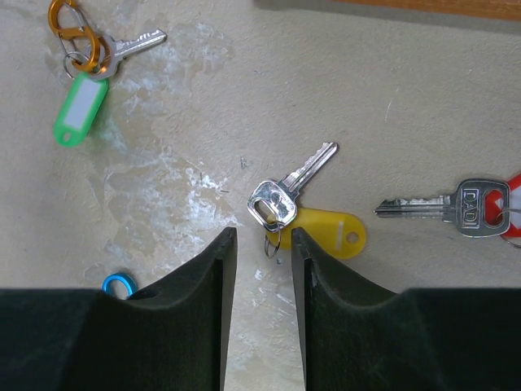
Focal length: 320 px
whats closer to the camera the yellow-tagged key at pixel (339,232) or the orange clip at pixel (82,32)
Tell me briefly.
That's the yellow-tagged key.

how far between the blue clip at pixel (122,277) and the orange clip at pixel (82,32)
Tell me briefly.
I get 6 inches.

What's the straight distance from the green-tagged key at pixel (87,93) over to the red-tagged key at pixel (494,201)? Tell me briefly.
Just about 8 inches.

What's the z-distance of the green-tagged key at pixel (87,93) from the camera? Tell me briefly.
About 7 inches.

